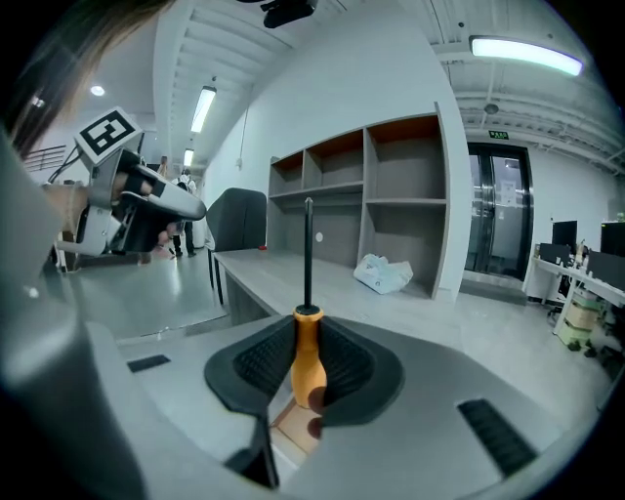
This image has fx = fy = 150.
> Which is farther away in this picture, pixel 359,208 or pixel 407,329?
pixel 359,208
> Camera-to-pixel 289,298 range in inches?
13.6
> Report the depth value at pixel 349,125. (in inches)
23.0
> Camera distance of pixel 381,227 in inches?
21.7
> Between pixel 381,227 and pixel 407,329, how far is it in inches?
16.2
